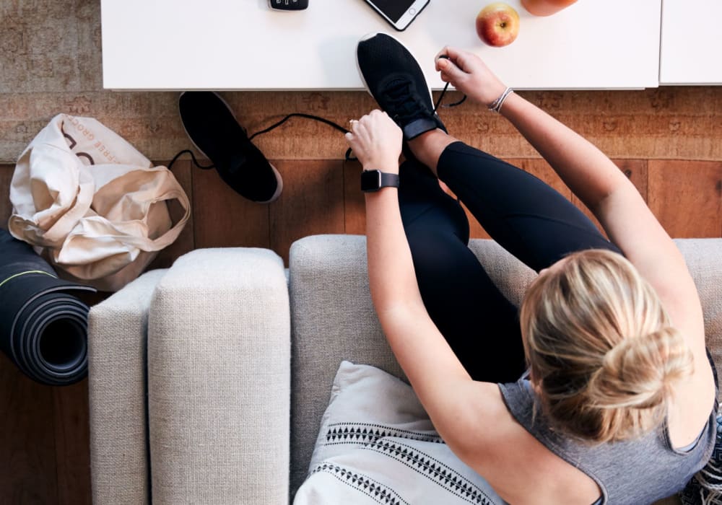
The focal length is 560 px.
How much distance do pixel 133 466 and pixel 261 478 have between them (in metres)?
0.24

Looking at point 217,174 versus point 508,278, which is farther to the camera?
point 217,174

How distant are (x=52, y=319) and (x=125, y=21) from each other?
564mm

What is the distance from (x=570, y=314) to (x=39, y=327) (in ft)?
2.89

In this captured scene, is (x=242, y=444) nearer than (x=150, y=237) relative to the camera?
Yes

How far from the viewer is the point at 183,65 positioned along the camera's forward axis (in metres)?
1.07

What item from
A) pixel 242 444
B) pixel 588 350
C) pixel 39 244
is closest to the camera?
pixel 588 350

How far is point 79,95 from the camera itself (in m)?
1.42

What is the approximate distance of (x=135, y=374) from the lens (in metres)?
1.00

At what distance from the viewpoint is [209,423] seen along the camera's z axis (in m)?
0.96

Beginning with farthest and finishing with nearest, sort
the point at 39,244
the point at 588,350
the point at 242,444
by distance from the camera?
the point at 39,244, the point at 242,444, the point at 588,350

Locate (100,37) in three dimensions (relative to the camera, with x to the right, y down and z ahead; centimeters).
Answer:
(-66, -54, 142)

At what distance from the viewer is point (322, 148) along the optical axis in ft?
4.76

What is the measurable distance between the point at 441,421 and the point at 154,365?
0.51 meters

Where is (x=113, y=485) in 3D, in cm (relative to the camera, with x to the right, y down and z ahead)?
(-44, 41, 100)

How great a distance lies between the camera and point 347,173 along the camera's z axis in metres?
1.46

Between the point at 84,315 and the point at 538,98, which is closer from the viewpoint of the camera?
the point at 84,315

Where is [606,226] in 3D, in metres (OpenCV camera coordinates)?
(0.43, -0.05, 0.99)

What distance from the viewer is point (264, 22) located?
1.07 metres

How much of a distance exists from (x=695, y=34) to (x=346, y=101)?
774 mm

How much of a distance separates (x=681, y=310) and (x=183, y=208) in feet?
3.69

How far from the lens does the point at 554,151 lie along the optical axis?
41.8 inches

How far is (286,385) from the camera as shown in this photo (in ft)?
3.31
